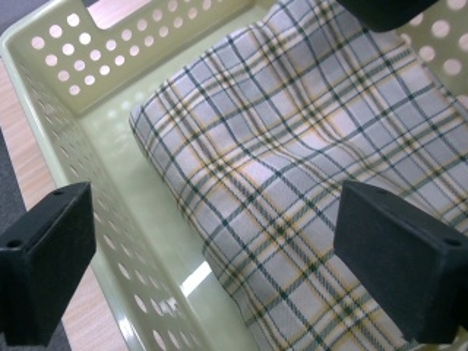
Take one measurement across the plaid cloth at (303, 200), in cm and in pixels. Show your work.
Actual size ≈ 15.5 cm
Endpoints: (209, 263), (455, 102)
Size in pixels = √((455 − 209)² + (263 − 102)²) = 294 px
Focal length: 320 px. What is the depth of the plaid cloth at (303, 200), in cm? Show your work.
Distance from the camera = focal length × actual size / size in pixels = 320 × 15.5 / 294 = 16.9 cm
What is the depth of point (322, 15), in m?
0.17
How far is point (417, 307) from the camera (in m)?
0.07
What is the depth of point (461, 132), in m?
0.17
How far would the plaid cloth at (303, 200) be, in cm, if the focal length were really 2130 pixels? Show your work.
Distance from the camera = focal length × actual size / size in pixels = 2130 × 15.5 / 294 = 112.3 cm
